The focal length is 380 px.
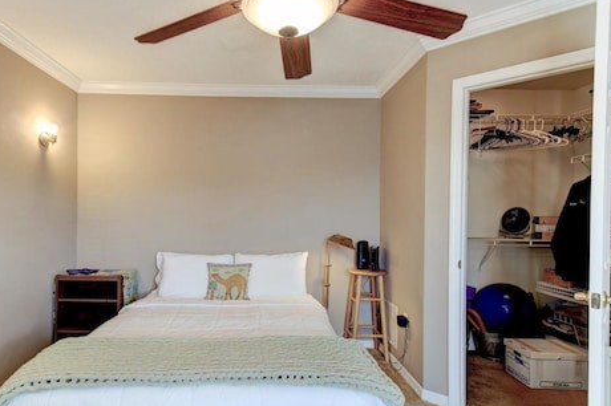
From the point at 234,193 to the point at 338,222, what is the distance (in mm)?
1016

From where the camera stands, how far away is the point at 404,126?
3167 millimetres

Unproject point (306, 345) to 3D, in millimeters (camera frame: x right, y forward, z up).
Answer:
(-3, 1853, -696)

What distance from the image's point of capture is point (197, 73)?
126 inches

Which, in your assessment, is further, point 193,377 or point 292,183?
point 292,183

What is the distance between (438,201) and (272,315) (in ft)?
4.48

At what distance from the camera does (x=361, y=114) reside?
3.73 meters

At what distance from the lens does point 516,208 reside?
3.78 m

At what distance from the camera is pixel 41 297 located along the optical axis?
9.26 ft

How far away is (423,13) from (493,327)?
9.59ft

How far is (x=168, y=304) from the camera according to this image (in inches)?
108

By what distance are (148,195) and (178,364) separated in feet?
7.32

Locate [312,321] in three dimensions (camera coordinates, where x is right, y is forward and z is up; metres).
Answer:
(0.04, 2.43, -0.76)

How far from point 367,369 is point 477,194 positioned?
270 centimetres

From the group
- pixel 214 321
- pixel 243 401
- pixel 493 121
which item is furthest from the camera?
pixel 493 121

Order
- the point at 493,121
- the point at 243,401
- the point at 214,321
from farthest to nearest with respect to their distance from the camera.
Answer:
1. the point at 493,121
2. the point at 214,321
3. the point at 243,401

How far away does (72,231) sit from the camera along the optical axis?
129 inches

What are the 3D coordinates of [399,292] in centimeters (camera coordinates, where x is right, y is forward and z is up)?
(76, 322, -74)

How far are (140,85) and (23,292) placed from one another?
199 centimetres

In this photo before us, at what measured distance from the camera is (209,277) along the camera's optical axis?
3.06 meters

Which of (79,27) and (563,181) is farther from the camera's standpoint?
(563,181)

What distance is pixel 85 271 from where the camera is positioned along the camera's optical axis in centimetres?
313

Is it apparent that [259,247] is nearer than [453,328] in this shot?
No
